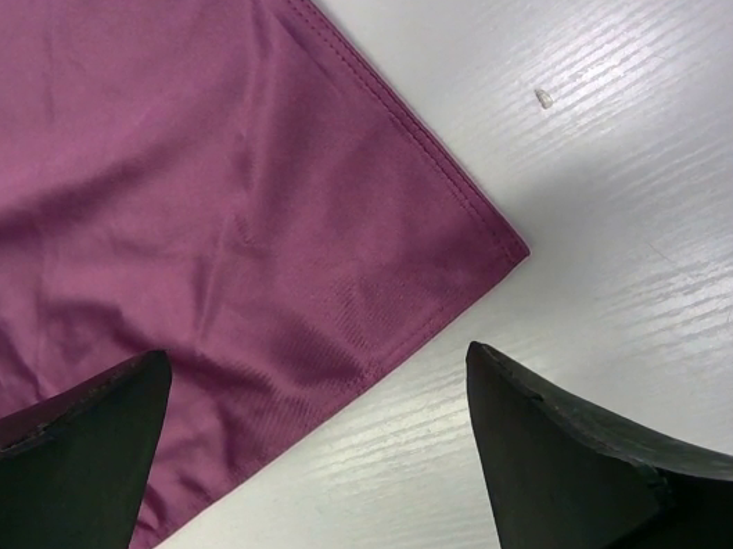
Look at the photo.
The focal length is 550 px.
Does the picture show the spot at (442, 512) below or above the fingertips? Below
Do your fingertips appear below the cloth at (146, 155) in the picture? Yes
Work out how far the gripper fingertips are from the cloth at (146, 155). Roughly 15.2 cm
